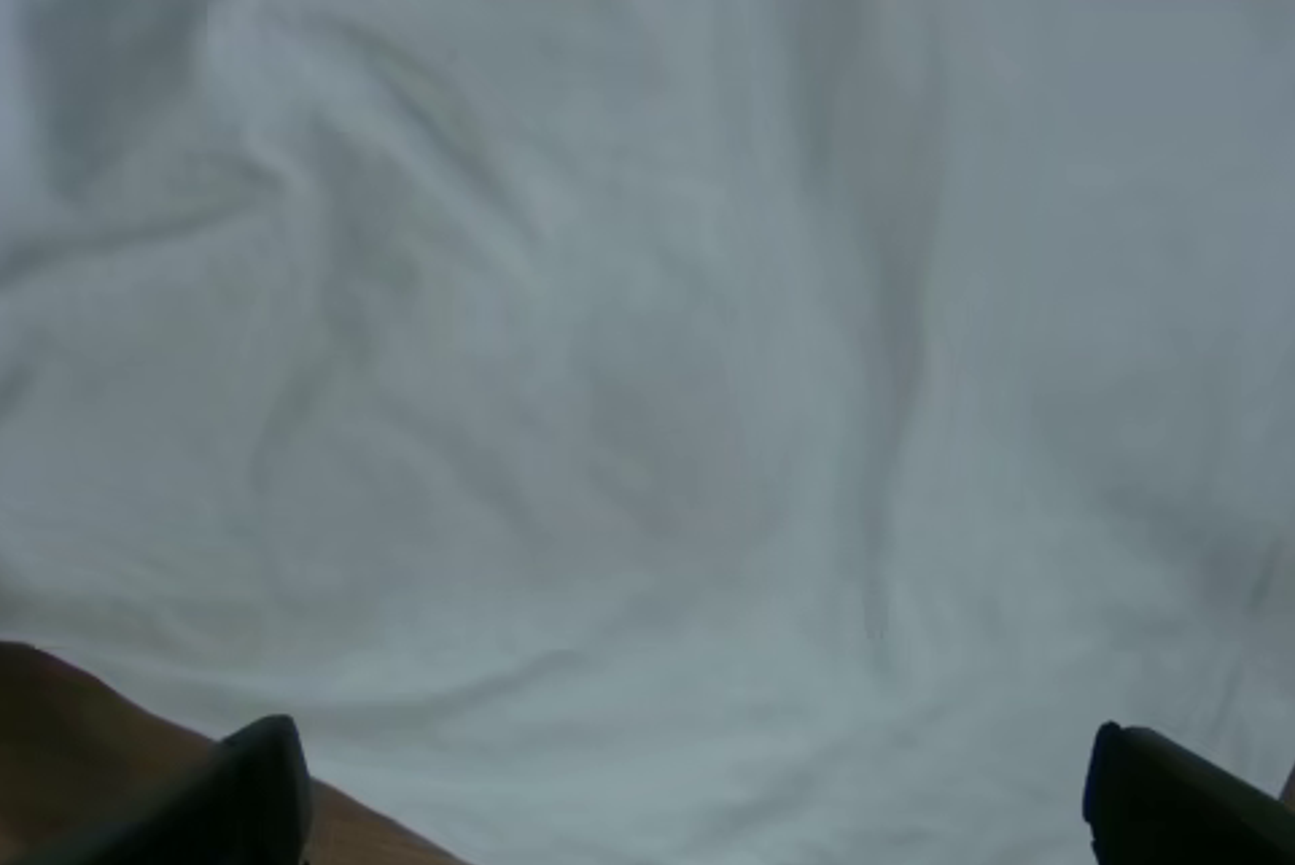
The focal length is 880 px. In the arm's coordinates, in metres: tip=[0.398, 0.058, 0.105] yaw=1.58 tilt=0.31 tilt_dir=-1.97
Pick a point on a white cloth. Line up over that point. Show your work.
White cloth: pixel (709, 389)
Going straight down, the gripper lands at: (858, 448)
Error right in the image ≈ -0.036 m
Error up in the image ≈ 0.011 m
Image right, in the arm's axes = (cos(yaw), sin(yaw)) = (cos(1.58), sin(1.58)) = (-0.009, 1.000)
Image up, in the arm's axes = (-sin(yaw), cos(yaw)) = (-1.000, -0.009)
Move = error right × image right + error up × image up = -0.036 × (-0.009, 1.000) + 0.011 × (-1.000, -0.009) = (-0.011, -0.036) m
Goal = tip + move = (0.398, 0.058) + (-0.011, -0.036) = (0.387, 0.022) m
Distance to move = √((-0.011)² + (-0.036)²) = 0.038 m
Lined up already (within 0.02 m)? 0.038 ≥ 0.02, so no
